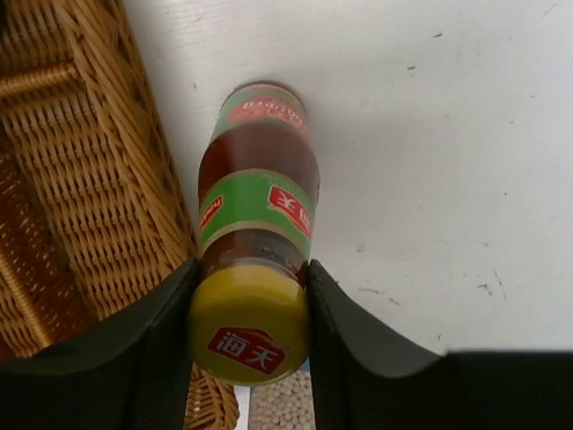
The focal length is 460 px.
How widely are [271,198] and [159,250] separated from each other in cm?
12.7

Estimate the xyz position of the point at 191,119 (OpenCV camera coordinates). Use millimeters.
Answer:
(-58, -58, 277)

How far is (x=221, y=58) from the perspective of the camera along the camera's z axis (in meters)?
0.261

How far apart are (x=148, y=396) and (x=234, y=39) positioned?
229 millimetres

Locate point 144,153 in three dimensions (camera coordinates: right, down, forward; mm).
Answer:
(-72, -31, 228)

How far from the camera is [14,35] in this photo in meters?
0.246

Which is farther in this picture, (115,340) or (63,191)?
(63,191)

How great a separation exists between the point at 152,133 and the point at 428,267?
21.3 cm

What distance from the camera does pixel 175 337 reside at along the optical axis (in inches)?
3.28

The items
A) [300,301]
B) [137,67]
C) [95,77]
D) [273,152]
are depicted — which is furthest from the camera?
[137,67]

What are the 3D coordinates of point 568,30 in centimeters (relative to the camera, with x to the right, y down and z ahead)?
(16.0, -10.4, 25.9)

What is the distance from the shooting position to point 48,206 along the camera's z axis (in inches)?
11.57

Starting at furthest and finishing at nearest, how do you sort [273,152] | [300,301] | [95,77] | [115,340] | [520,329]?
1. [520,329]
2. [95,77]
3. [273,152]
4. [300,301]
5. [115,340]

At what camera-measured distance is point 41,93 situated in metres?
0.260

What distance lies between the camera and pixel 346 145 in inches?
11.34

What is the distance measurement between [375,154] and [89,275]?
0.215 meters

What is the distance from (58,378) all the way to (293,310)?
72 mm

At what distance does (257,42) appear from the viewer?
0.257 meters

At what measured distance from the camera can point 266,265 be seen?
11.7 centimetres

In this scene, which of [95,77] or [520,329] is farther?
[520,329]

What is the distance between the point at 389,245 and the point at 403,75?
4.60 inches

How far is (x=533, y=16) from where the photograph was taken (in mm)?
255
